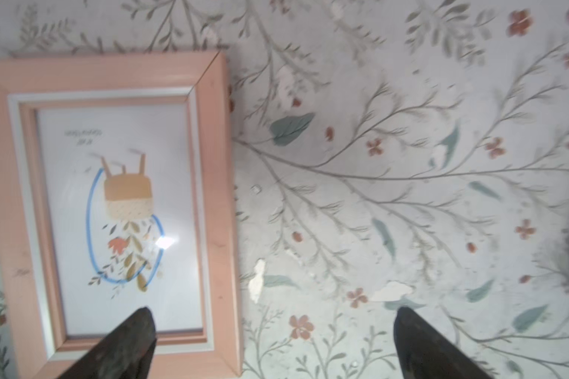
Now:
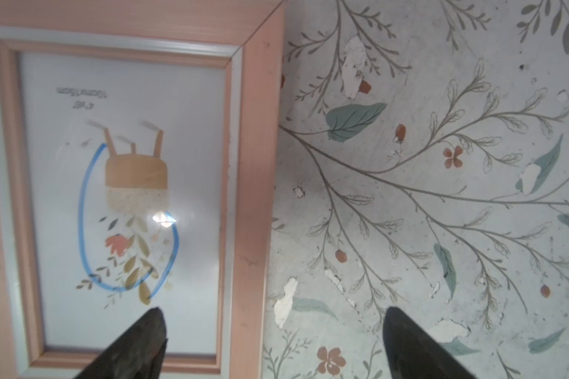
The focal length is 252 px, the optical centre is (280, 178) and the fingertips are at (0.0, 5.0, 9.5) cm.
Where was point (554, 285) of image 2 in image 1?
[477, 241]
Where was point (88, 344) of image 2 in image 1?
[99, 330]
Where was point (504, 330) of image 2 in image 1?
[443, 284]
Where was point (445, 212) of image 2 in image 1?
[375, 191]
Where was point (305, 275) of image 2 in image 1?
[270, 256]
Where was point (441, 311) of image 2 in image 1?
[386, 274]
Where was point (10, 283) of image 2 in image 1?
[37, 285]
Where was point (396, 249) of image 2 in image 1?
[341, 226]
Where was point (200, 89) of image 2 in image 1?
[168, 120]
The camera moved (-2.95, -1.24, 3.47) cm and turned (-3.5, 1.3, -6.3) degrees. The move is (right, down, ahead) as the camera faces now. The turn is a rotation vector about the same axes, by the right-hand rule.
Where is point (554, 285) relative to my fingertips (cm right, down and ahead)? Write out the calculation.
Same point in image 1: (477, 241)
Lens distortion: small
With the camera's turn undone = (477, 241) rotated by (3.5, -1.3, 6.3) degrees = (458, 244)
Disparity in x = 458 − 554 = -96 px
Pixels from centre = 458 − 280 = 178 px
Depth = (focal length × move right − pixels from centre × move ahead) ÷ disparity = (252 × (-2.95) − 178 × 3.47) ÷ (-96) = (-743.4 − 617.66) ÷ (-96) = -1361.06 ÷ (-96) = 14.2 cm
Right of the camera ≈ 15.6 cm
Down from the camera ≈ 5.6 cm
From the fingertips = (right, down, depth) − fingertips = (15.6, 5.6, 14.2) − (0.0, 5.0, 9.5) = (15.6, 0.6, 4.7) cm
If I closed now, would that point be between the fingertips? no
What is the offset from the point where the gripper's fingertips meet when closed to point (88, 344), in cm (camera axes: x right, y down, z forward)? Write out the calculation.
Same point in image 1: (99, 330)
Lens distortion: small
With the camera's turn undone = (99, 330) rotated by (3.5, -1.3, 6.3) degrees = (82, 292)
Disparity in y = 292 − 344 = -52 px
Pixels from centre = 292 − 178 = 114 px
Depth = (focal length × move down − pixels from centre × move ahead) ÷ disparity = (252 × (-1.24) − 114 × 3.47) ÷ (-52) = (-312.48 − 395.58) ÷ (-52) = -708.06 ÷ (-52) = 13.6 cm
Right of the camera ≈ -10.4 cm
Down from the camera ≈ 8.4 cm
From the fingertips = (right, down, depth) − fingertips = (-10.4, 8.4, 13.6) − (0.0, 5.0, 9.5) = (-10.4, 3.4, 4.1) cm
If I closed now, would that point be between the fingertips? no
